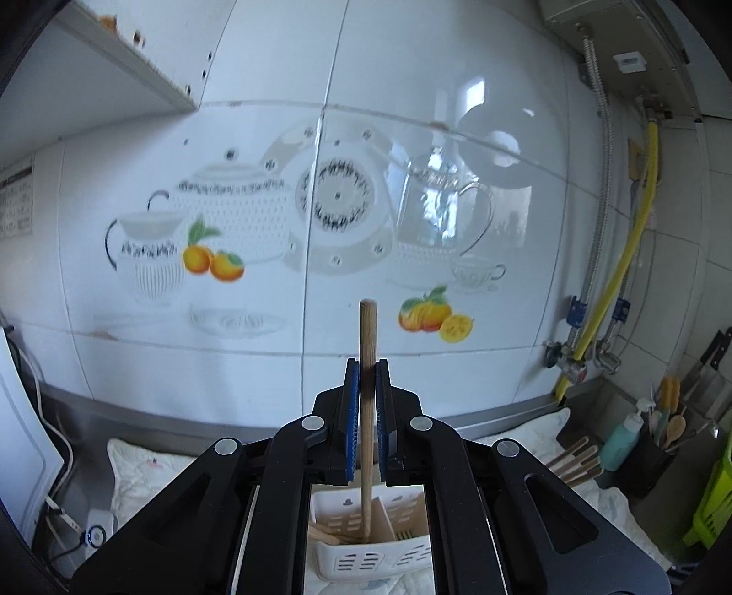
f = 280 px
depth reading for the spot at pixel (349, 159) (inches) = 9.5
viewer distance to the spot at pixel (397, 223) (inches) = 10.7
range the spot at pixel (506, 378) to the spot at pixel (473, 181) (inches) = 11.3
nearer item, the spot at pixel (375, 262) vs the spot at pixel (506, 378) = spot at pixel (375, 262)
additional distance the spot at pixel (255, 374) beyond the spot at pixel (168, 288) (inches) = 2.0
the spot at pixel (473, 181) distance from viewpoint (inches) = 10.8
